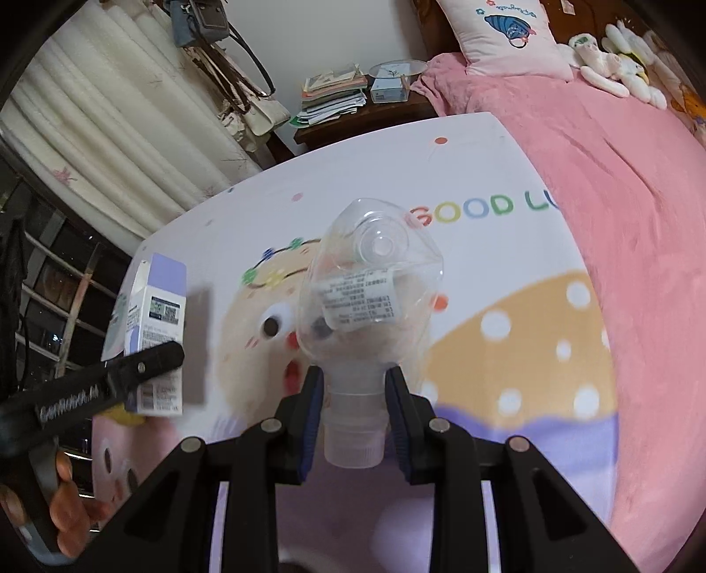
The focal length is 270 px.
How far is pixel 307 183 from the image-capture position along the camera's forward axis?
0.857 feet

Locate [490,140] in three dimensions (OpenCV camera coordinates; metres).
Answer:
(0.129, -0.155, 0.198)

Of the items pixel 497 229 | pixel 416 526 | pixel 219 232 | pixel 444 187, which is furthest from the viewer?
pixel 219 232

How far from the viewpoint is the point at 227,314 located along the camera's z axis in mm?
221

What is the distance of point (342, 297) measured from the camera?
11.2cm

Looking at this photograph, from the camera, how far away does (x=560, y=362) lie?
0.11 m

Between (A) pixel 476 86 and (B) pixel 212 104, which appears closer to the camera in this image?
(A) pixel 476 86

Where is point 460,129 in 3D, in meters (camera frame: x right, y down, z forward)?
(0.110, -0.178, 0.219)

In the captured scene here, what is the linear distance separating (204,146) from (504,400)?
774 mm

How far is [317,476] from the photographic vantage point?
13.6cm

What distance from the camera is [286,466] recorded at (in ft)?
0.21

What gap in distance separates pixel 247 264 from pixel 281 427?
0.20 meters

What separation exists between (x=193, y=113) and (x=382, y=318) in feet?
2.41

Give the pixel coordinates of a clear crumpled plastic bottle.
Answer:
(371, 282)

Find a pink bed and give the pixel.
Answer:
[618, 185]

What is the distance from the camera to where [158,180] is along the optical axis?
454mm

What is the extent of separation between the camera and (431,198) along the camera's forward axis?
0.19 metres

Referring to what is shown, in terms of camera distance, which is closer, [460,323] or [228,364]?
[460,323]

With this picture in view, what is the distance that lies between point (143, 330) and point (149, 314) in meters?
0.01
